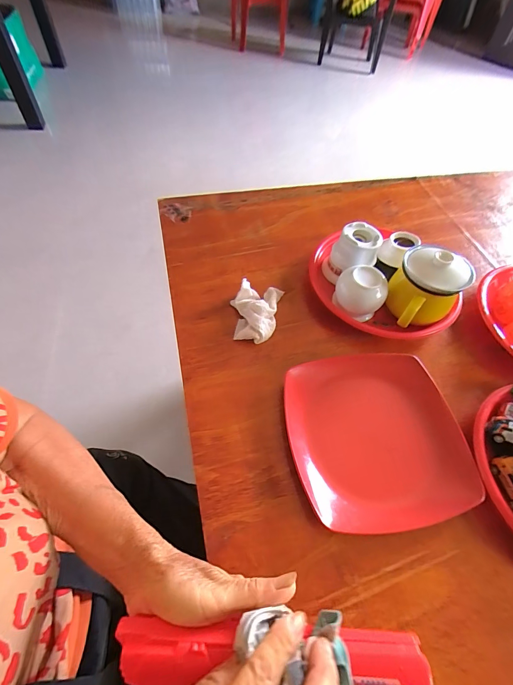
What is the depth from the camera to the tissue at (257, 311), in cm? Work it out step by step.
Opposite edges: (247, 280), (234, 339)
Real size across the view ≈ 9.2 cm
Size in pixels = √((247 − 234)² + (339 − 280)²) = 60 px
Focal length ≈ 330 px
Distance = focal length × real size / size in pixels = 330 × 9.2 / 60 = 50.6 cm
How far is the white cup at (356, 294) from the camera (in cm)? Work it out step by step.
Opposite edges: (377, 269), (344, 312)
Real size across the view ≈ 8.2 cm
Size in pixels = √((377 − 344)² + (312 − 269)²) = 54 px
Distance = focal length × real size / size in pixels = 330 × 8.2 / 54 = 50.1 cm
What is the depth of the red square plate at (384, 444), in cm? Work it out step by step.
Opposite edges: (289, 445), (469, 445)
Real size across the view ≈ 22.2 cm
Size in pixels = 469 − 289 = 180 px
Distance = focal length × real size / size in pixels = 330 × 22.2 / 180 = 40.7 cm
